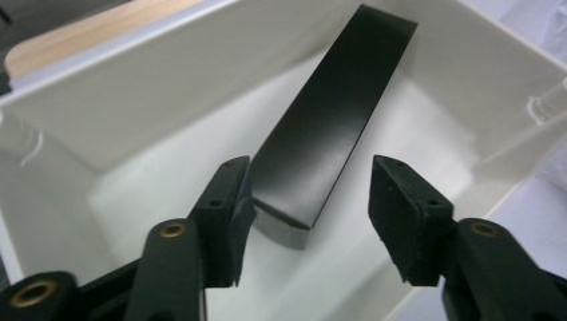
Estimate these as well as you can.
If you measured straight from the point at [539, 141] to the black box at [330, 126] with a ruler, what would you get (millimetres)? about 128 millimetres
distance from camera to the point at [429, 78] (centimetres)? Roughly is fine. about 25 centimetres
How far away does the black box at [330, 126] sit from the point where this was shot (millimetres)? about 179 millimetres
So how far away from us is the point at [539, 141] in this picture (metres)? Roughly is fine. about 0.18 metres
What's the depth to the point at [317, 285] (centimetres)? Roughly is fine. about 19 centimetres
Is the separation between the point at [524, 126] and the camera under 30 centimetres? yes
